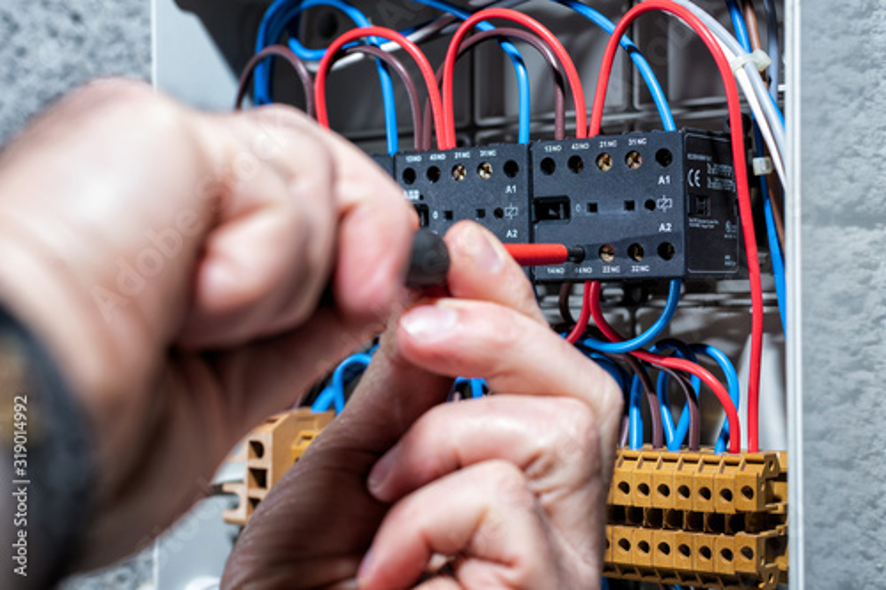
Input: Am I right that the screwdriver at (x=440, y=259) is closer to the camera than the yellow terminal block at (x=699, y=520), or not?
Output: yes
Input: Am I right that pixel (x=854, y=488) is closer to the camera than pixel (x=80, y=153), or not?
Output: no
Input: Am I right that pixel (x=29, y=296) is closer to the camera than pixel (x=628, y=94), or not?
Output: yes
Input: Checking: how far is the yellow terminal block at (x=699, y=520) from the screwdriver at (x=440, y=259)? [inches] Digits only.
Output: 7.5
